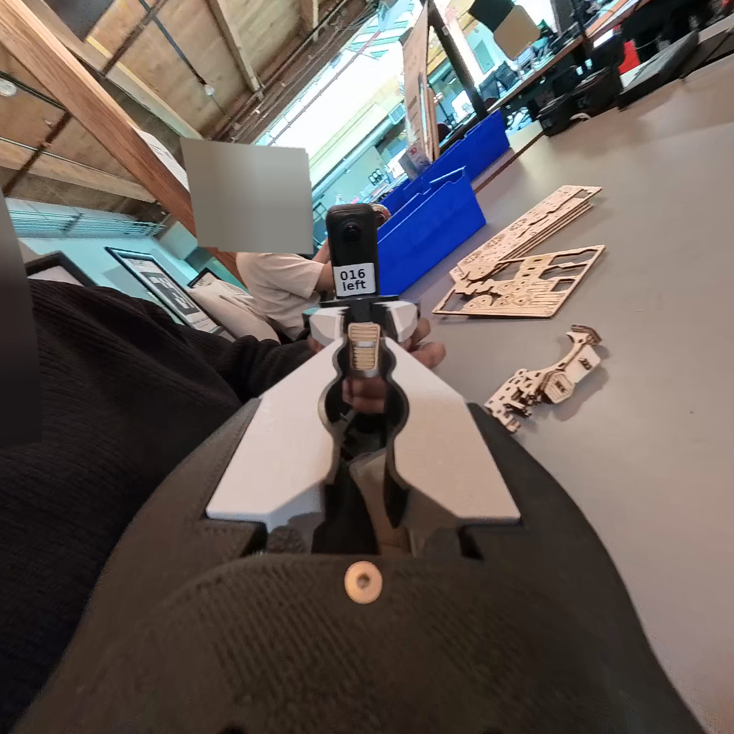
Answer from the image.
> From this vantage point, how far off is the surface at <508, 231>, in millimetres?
443 millimetres.
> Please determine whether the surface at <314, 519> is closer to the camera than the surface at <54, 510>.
Yes.
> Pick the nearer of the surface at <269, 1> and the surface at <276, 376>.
The surface at <276, 376>.
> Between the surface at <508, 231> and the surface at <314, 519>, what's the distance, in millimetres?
484 millimetres.
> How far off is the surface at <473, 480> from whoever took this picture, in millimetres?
71 millimetres.
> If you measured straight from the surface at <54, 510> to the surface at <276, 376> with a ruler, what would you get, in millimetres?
236 millimetres.
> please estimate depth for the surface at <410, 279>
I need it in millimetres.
599 millimetres.
